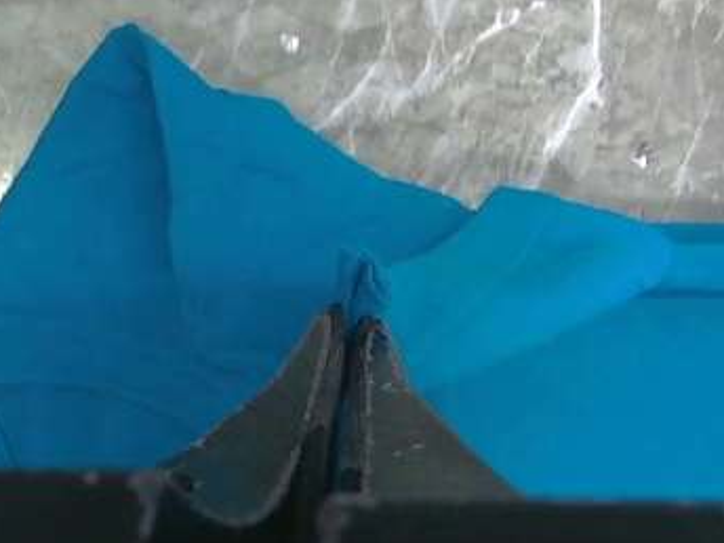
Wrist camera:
Depth check: is the spot at pixel [344, 375] in front of the spot at pixel [602, 466] from the camera's point of view?

yes

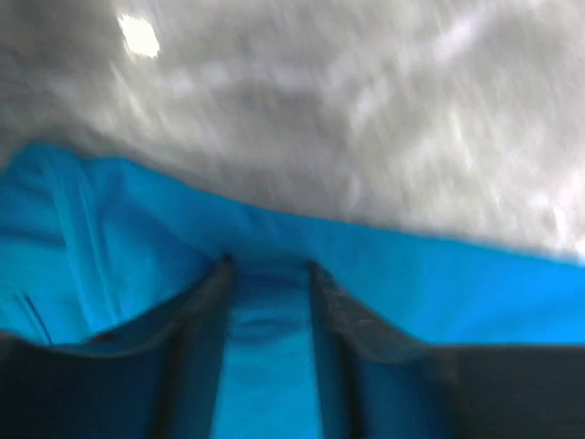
Depth check: is the spot at pixel [299, 392] in front of the spot at pixel [70, 332] from the camera's point of view?

no

